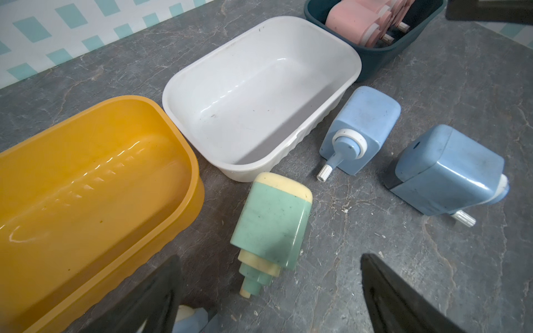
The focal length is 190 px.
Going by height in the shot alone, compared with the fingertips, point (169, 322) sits lower.
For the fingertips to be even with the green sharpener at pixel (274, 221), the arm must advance 46 millimeters.
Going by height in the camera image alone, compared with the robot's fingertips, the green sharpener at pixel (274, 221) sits higher.
